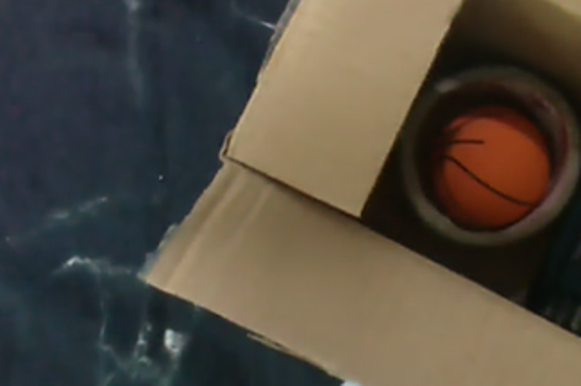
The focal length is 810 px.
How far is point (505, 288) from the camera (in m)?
0.426
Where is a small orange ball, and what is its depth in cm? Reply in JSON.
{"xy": [492, 165], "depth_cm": 38.2}
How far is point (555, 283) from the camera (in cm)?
40.9
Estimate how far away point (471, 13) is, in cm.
34.7
